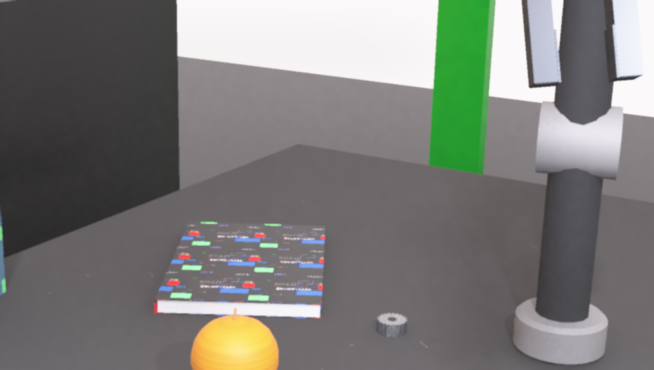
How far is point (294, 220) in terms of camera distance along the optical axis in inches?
49.09

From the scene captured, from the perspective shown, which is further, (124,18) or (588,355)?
(124,18)

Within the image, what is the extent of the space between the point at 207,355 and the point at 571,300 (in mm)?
317

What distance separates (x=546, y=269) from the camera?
88.5 centimetres

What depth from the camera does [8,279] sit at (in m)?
1.04

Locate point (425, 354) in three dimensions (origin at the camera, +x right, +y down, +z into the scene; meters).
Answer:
(0.086, 0.148, 0.899)

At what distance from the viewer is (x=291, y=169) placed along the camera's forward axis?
4.800 feet

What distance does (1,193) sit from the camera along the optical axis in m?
1.41

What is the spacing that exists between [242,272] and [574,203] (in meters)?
0.35

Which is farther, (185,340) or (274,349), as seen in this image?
(185,340)

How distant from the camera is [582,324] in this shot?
88.5cm

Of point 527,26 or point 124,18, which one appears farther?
point 124,18

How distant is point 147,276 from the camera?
3.470ft

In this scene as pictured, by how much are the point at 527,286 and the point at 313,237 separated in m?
0.24

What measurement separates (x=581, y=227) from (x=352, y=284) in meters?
0.27

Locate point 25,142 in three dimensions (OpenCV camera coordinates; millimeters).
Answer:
(-418, -58, 1430)

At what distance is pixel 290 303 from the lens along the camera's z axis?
3.157 ft

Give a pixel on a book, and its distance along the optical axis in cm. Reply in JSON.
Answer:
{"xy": [245, 271], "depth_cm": 103.6}
